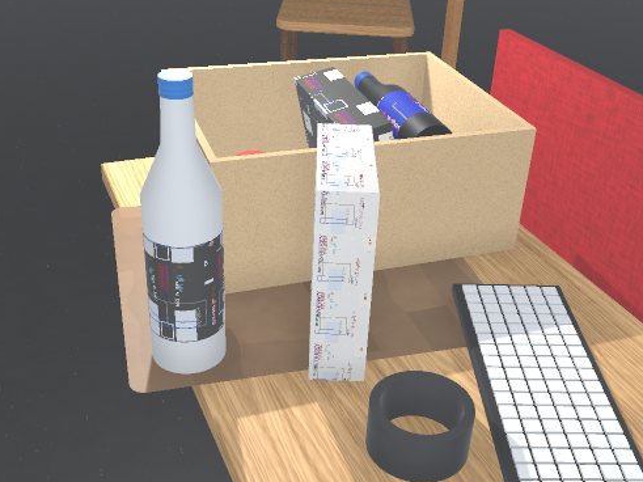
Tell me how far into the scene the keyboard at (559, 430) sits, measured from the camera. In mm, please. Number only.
765
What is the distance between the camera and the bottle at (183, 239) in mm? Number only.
761
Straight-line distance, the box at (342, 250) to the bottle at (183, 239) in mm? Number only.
146
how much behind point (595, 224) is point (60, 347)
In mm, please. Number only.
611
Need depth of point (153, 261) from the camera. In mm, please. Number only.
783
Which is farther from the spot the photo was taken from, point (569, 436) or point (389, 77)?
point (389, 77)
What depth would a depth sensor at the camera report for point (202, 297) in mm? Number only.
800
